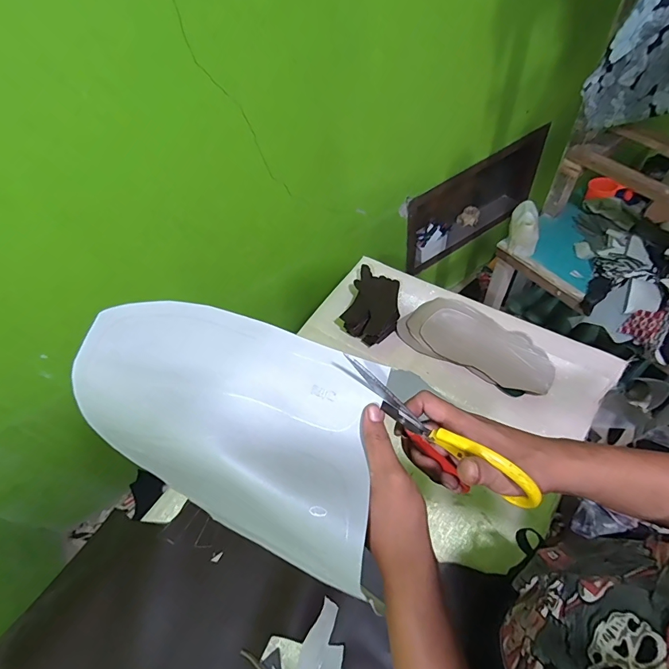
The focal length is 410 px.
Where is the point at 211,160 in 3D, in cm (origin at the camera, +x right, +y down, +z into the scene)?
(-27.2, -38.4, 90.8)

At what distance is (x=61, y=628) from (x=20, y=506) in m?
0.755

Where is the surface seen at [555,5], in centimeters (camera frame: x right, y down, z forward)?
(56.7, -84.4, 105.1)

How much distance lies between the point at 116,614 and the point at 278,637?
0.270 m

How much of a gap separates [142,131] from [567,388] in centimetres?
97.8

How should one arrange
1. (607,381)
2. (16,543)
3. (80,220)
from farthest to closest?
(16,543), (80,220), (607,381)

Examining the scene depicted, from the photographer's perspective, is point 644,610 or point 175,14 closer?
point 644,610

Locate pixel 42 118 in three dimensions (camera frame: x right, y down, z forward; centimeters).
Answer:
(-52.2, -38.6, 73.2)

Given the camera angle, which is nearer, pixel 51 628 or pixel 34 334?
pixel 51 628

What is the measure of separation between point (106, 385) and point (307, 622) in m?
0.505

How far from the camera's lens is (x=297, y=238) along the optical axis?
3.735 feet

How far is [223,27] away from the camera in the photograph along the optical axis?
73.1 cm

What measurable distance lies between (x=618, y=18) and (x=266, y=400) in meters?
1.062

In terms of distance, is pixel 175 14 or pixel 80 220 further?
pixel 80 220

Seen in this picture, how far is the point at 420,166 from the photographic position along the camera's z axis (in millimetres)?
1250

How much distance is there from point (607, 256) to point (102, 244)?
1206 millimetres

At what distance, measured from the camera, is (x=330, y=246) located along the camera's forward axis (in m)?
1.233

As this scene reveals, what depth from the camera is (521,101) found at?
4.198 feet

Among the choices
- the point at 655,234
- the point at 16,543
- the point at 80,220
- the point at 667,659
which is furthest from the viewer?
the point at 16,543

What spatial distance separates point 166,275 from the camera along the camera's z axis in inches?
40.40

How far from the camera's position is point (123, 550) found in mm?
719

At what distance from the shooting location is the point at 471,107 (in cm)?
119.7

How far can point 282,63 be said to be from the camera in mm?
838
